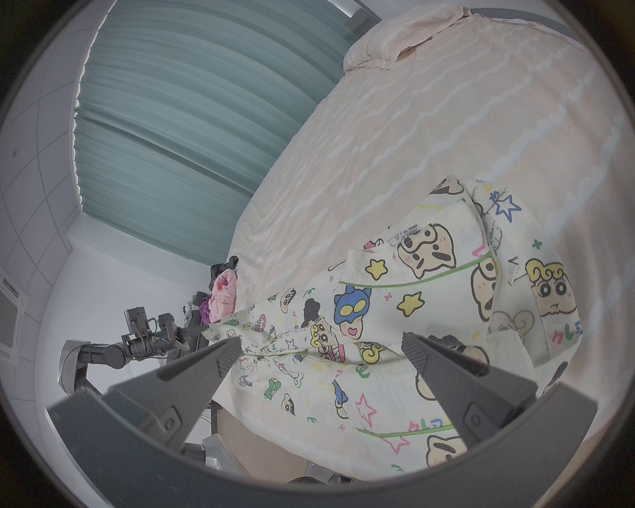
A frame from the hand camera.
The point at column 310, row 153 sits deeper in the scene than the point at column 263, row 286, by 11.1 centimeters.
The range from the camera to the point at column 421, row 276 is 12.9 centimeters.
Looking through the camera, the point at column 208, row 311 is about 74.9 centimeters away.
